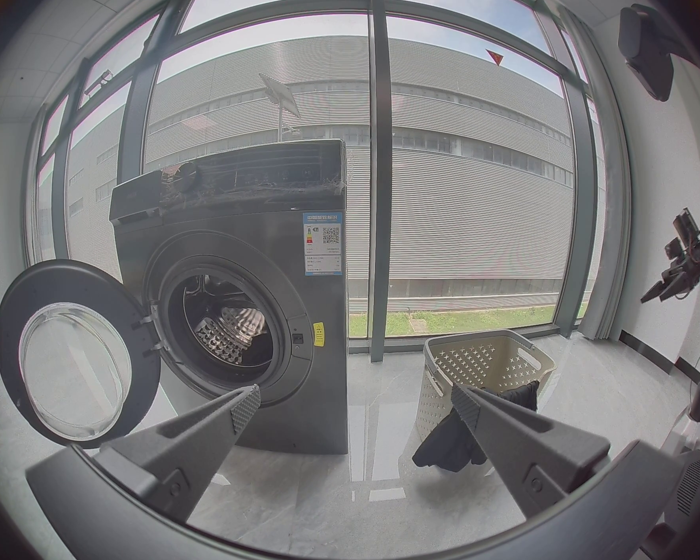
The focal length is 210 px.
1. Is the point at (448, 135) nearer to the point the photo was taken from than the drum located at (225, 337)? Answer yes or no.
no
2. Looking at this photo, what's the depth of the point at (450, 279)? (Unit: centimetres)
105.7 cm
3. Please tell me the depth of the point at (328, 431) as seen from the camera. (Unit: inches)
19.2 in
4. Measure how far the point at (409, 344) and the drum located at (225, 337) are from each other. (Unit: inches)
36.4 in
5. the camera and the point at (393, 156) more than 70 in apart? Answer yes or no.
no
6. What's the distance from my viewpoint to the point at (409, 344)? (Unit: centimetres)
110.3 cm
